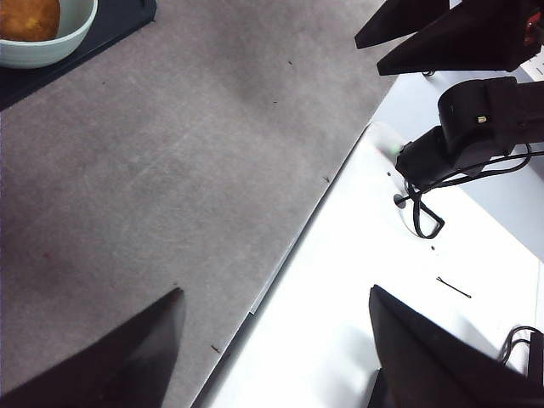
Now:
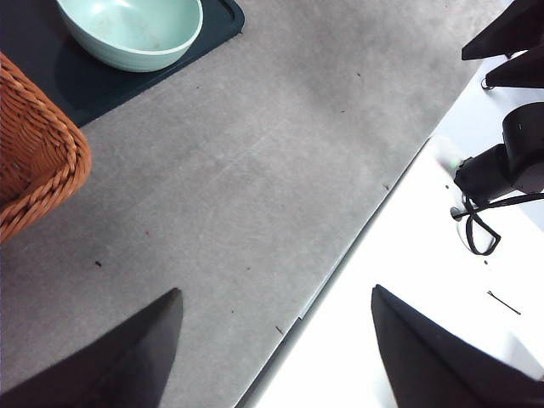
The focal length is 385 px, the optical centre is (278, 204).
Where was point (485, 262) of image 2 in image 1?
[432, 247]
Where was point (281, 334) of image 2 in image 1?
[218, 353]
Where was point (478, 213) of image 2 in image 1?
[421, 198]
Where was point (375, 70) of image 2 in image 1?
[307, 58]
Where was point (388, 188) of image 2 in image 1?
[329, 180]
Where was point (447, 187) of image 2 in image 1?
[389, 174]
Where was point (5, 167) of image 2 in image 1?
out of view
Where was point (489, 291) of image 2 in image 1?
[438, 278]
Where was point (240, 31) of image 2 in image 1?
[152, 19]
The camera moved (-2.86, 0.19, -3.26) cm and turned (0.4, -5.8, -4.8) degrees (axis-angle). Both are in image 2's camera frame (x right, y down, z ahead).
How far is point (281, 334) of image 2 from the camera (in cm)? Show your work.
In image 1: (218, 353)
Lens distortion: small
Without the rotation = (218, 353) rotated by (-0.4, 5.8, 4.8) degrees = (245, 350)
Disparity in x = 245 - 281 = -36 px
Pixels from centre = 245 - 278 = -33 px
Depth = (focal length * move right - pixels from centre * move ahead) / disparity = (385 * (-2.86) - (-33) * (-3.26)) / (-36) = (-1101.1 - 107.58) / (-36) = -1208.68 / (-36) = 33.6 cm
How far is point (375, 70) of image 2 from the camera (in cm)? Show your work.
In image 1: (307, 58)
Lens distortion: small
Without the rotation = (307, 58) rotated by (-0.4, 5.8, 4.8) degrees = (359, 64)
Disparity in x = 359 - 375 = -16 px
Pixels from centre = 359 - 278 = 81 px
Depth = (focal length * move right - pixels from centre * move ahead) / disparity = (385 * (-2.86) - 81 * (-3.26)) / (-16) = (-1101.1 - (-264.06)) / (-16) = -837.04 / (-16) = 52.3 cm
